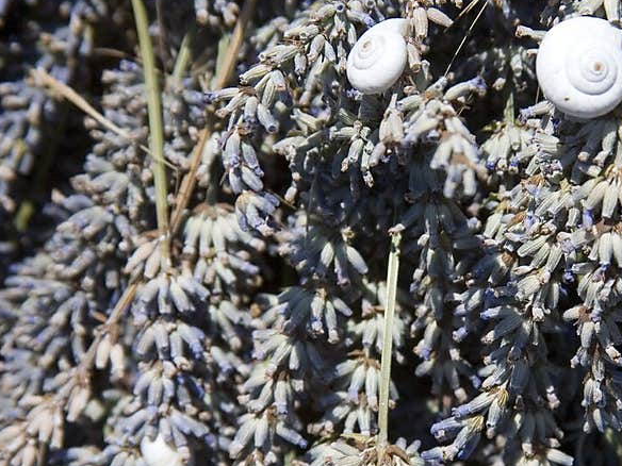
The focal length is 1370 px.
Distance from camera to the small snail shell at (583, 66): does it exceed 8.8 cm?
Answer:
yes
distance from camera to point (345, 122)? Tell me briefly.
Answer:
The depth is 19.5 cm.
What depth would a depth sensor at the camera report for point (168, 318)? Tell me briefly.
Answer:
Depth: 20.6 cm.
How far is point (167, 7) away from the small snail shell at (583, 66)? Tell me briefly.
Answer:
Around 7.7 cm, point to point.
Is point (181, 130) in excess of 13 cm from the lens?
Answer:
yes
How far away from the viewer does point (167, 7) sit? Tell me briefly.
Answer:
21.8 cm from the camera.
